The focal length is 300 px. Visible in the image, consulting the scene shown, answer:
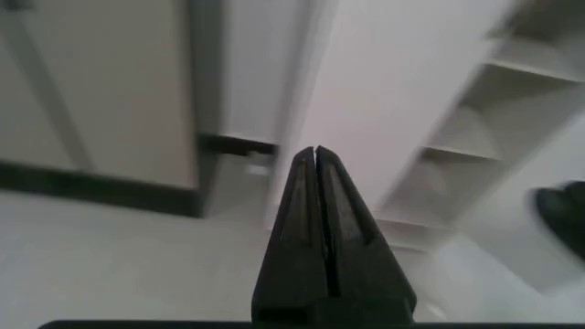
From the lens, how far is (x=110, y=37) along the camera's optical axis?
0.44 meters

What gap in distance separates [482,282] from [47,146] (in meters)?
1.18

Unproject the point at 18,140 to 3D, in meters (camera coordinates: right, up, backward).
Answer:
(-0.570, 0.059, -0.613)

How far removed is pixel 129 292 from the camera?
2.238ft

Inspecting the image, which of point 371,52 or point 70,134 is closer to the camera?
point 371,52

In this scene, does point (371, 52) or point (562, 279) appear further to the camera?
point (562, 279)

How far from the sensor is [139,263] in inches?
28.60

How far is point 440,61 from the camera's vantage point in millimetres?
449

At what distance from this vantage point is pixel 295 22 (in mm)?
681

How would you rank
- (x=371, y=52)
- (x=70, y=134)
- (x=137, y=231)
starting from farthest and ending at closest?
(x=137, y=231)
(x=70, y=134)
(x=371, y=52)

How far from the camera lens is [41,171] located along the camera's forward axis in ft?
2.29

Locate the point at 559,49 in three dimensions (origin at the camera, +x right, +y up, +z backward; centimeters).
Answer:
(50.2, 22.3, -55.1)

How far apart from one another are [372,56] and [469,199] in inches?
19.82

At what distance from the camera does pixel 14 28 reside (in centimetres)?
43.8

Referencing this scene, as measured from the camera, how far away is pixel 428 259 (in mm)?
889

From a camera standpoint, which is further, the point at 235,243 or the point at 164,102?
the point at 235,243

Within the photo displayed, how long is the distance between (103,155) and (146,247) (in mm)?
260

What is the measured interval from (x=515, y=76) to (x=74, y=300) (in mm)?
1116

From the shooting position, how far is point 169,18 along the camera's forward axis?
1.376 ft

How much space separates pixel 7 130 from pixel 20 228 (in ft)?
0.91

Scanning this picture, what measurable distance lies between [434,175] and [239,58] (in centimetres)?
65.5

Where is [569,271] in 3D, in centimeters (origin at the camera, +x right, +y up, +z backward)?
(59.6, -22.2, -63.3)

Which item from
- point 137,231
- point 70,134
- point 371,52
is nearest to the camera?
point 371,52
